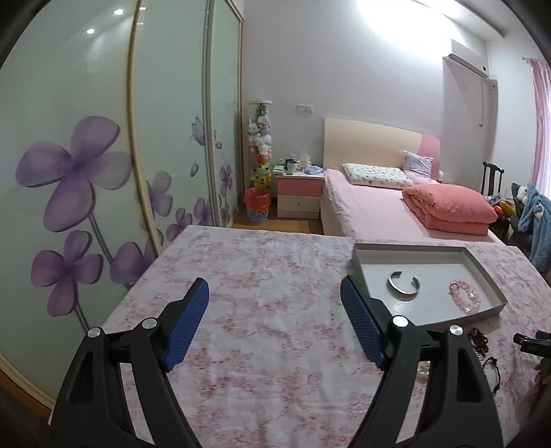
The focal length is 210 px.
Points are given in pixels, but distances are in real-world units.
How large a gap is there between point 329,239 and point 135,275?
0.734 metres

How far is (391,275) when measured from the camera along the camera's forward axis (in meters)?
0.351

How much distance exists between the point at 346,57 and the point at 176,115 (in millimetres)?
1903

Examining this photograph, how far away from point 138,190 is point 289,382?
0.815 metres

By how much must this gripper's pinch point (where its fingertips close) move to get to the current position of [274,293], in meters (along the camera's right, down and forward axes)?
(0.000, 0.078, 0.203)

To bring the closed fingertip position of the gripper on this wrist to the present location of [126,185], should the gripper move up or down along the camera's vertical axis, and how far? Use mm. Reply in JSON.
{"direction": "up", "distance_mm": 176}

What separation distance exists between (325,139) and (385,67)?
1174 mm

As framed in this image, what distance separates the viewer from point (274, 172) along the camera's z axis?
202.3 cm

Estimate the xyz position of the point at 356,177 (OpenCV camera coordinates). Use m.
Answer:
(0.736, -0.420, 1.780)

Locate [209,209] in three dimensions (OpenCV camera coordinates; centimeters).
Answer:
(-50.1, -11.4, 157.8)

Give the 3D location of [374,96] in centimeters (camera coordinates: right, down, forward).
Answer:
(108.0, -138.3, 182.1)

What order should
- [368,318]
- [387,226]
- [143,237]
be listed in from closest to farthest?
[368,318] < [143,237] < [387,226]

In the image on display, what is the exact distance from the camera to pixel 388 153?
2014 mm

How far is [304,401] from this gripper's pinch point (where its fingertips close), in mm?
172

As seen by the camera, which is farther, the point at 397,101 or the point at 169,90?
the point at 397,101

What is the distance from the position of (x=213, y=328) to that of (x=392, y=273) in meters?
0.327

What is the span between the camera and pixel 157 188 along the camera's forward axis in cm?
89.9

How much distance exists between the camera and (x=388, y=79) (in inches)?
66.76

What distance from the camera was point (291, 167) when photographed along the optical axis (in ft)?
6.795

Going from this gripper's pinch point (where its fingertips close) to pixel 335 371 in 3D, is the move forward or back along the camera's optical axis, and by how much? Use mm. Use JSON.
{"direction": "forward", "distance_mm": 77}

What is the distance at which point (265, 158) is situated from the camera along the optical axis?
2.091 meters

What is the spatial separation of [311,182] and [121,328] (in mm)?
1940

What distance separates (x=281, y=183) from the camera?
204.6 centimetres

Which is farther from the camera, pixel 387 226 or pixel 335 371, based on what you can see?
pixel 387 226

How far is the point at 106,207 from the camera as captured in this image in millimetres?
539

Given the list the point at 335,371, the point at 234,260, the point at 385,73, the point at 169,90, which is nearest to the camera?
the point at 335,371
